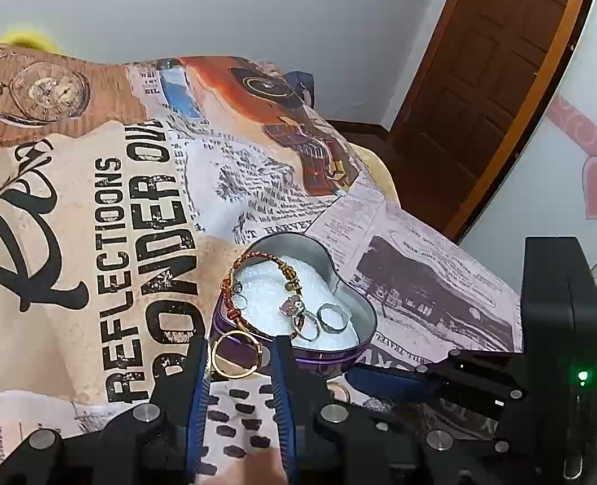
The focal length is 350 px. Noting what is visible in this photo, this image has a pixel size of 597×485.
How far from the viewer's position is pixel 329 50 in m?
1.593

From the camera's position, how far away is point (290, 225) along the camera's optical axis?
307mm

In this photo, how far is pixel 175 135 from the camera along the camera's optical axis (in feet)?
1.062

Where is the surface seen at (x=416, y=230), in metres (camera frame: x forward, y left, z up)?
(0.363, -0.129, 0.014)

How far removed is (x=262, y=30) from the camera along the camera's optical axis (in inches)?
52.13

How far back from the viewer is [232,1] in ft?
3.774

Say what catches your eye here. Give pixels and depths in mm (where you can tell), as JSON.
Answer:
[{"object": "wooden door", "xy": [501, 48], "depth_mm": 1413}, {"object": "gold hoop", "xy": [235, 355]}, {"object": "purple heart-shaped tin", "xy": [348, 352], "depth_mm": 189}]

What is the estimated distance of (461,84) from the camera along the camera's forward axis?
168.1cm

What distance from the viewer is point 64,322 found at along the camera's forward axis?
162 mm

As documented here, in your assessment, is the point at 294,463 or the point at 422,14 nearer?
the point at 294,463

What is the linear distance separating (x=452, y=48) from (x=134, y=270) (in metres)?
2.128

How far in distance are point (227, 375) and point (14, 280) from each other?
146mm

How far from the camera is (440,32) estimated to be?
1.685 metres

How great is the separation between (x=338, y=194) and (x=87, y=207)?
0.884ft

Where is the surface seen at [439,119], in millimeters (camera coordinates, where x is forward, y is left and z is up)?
(1862, -863, 730)

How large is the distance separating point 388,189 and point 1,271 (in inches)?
21.54

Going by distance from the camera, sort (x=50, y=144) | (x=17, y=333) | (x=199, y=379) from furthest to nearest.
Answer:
1. (x=50, y=144)
2. (x=17, y=333)
3. (x=199, y=379)

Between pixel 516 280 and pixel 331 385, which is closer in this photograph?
pixel 331 385
